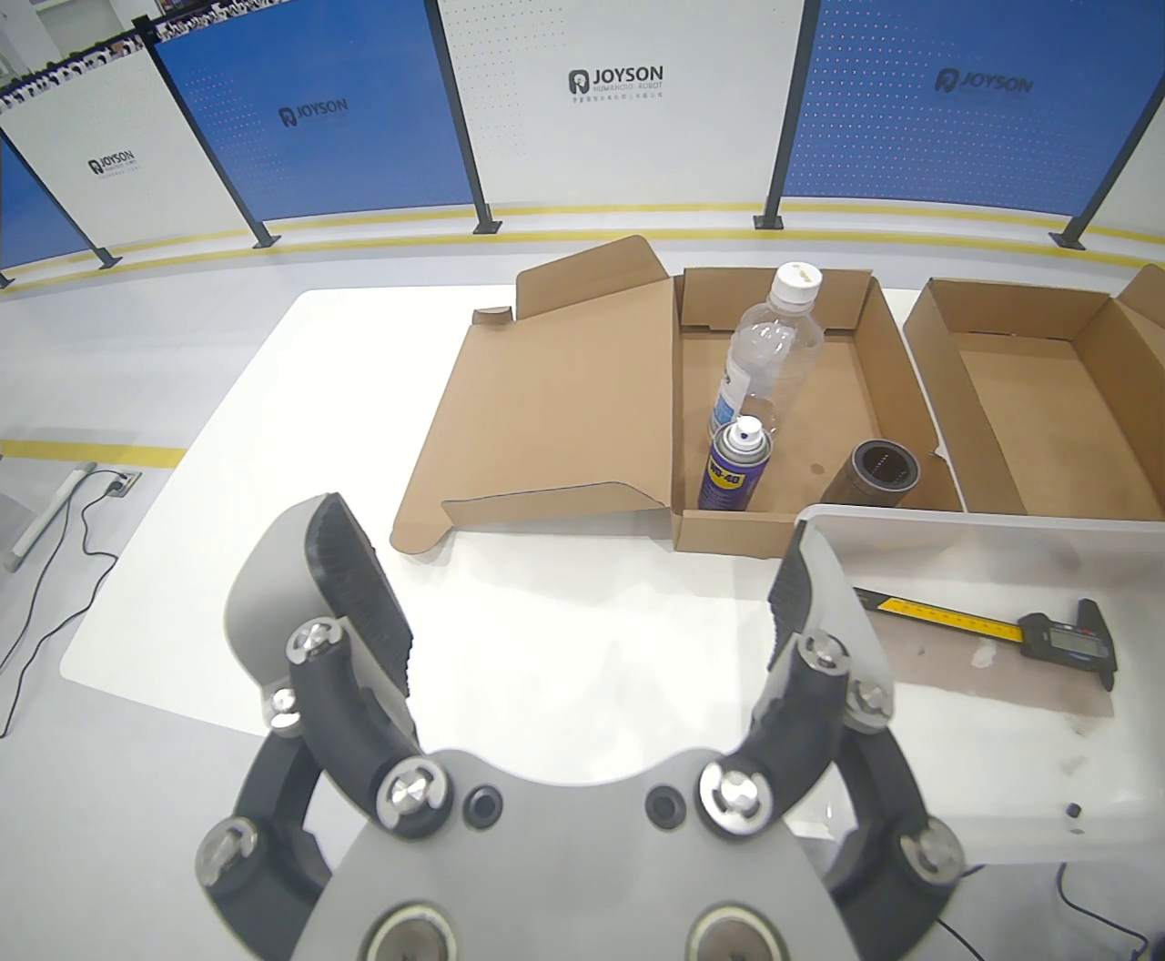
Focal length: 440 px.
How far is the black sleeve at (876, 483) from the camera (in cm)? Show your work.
Actual span ≈ 4.9 cm
Edge pixels: (845, 462), (901, 501)
Apparent span = √((901 - 845)² + (501 - 462)²) = 68 px
Distance = focal length × actual span / apparent span = 440 × 4.9 / 68 = 31.7 cm
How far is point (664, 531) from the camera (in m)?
0.400
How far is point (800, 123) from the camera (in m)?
1.772
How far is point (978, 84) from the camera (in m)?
1.491
